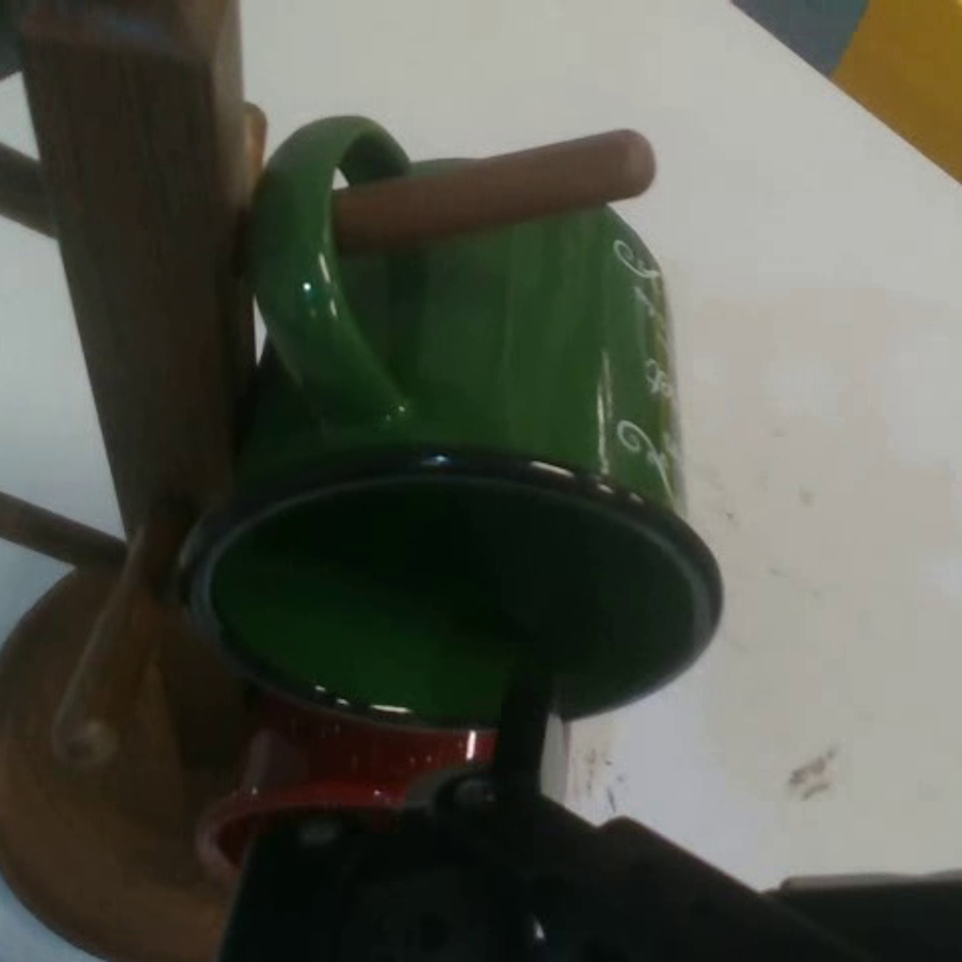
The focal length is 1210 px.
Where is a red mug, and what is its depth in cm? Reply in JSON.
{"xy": [313, 760], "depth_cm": 28.3}
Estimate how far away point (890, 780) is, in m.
0.451
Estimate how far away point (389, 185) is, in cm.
17.2
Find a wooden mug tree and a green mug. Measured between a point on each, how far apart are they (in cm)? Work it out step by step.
Wooden mug tree: at (109, 722), depth ≈ 17.9 cm
Green mug: at (451, 510), depth ≈ 23.7 cm
Gap in the image plane ≈ 5.2 cm
Depth gap = 23.7 - 17.9 = 5.8 cm
Distance = √(gap in the image plane² + depth gap²) = √(5.2² + 5.8²) = 7.8 cm
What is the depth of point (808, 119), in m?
0.615
